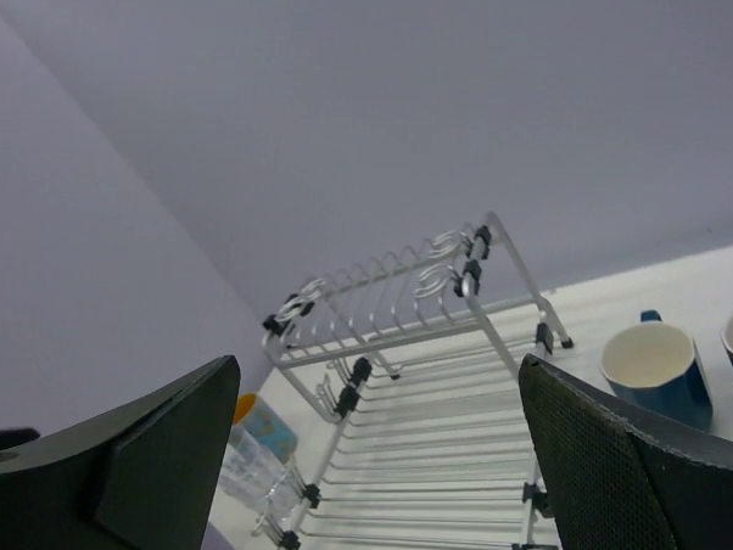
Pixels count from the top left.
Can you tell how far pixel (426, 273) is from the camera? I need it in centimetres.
49.4 cm

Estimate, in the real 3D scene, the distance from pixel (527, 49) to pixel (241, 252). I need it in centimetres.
68.7 cm

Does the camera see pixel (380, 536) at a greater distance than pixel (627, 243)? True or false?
false

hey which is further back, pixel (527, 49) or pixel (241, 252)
pixel (241, 252)

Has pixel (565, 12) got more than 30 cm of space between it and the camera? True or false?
true

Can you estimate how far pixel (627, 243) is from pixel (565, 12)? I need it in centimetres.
34.3 cm

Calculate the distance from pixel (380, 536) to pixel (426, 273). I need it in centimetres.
33.3 cm

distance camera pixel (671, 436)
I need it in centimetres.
7.6 cm

